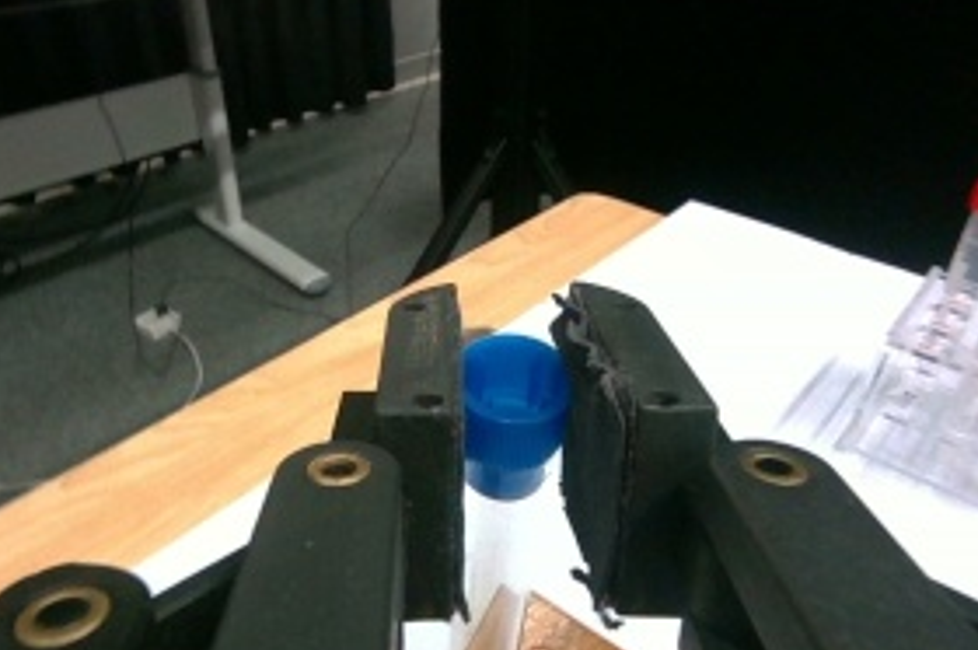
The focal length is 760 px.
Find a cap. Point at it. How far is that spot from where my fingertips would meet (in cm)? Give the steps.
Where the fingertips would meet: pixel (504, 376), depth ≈ 11.4 cm
Cap: pixel (515, 372), depth ≈ 9.8 cm
Forward = object depth − fingertip depth = 9.8 − 11.4 = -1.6 cm
Right of the fingertips ≈ 0.0 cm
Down from the fingertips ≈ -0.2 cm
Distance = √(forward² + right² + down²) = √((-1.6)² + 0.0² + (-0.2)²) = 1.6 cm
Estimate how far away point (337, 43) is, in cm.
239.2
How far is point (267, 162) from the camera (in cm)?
220.8
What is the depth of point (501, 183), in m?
1.588
